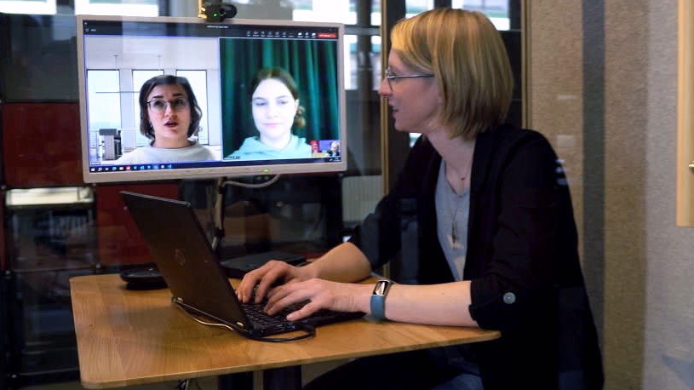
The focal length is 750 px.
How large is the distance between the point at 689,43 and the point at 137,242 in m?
1.50

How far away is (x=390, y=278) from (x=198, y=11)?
95 centimetres

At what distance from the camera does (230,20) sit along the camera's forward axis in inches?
66.0

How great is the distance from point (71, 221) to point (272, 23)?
2.85ft

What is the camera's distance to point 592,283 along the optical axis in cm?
176

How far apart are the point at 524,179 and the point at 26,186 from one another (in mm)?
1356

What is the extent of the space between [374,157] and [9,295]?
41.9 inches

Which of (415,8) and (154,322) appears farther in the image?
(415,8)

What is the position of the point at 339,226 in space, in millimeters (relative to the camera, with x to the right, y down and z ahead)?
(-22, 86, 2082)

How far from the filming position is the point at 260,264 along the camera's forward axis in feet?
5.16

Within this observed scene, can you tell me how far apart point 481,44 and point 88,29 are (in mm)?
820

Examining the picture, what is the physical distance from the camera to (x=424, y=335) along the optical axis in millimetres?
1151

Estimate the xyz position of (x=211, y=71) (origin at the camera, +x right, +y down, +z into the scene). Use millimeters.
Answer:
(-306, -281, 1677)

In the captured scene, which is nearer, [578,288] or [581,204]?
[578,288]

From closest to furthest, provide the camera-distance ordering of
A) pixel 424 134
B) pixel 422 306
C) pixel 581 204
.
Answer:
pixel 422 306 < pixel 424 134 < pixel 581 204

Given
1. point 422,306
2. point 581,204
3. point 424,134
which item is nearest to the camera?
point 422,306

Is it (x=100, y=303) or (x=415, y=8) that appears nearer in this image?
(x=100, y=303)

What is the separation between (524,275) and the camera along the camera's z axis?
1203mm

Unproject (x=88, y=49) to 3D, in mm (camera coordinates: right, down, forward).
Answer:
(-546, -308, 1570)

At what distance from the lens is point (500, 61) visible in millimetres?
1470

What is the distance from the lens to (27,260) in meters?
2.08

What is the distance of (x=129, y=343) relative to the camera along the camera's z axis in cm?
112

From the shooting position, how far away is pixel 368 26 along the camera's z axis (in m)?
2.00
